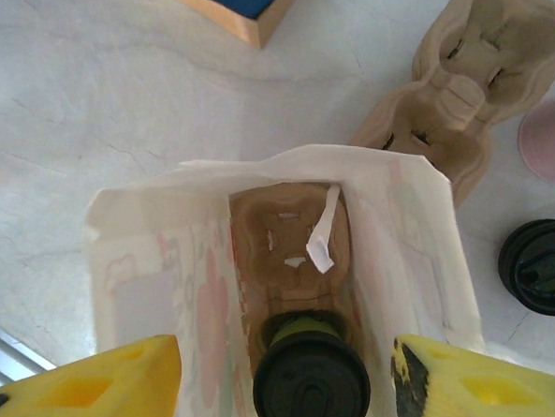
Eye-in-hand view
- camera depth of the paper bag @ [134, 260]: 15 centimeters
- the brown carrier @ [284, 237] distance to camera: 39 centimeters
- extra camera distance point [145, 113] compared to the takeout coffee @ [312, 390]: 13 centimeters
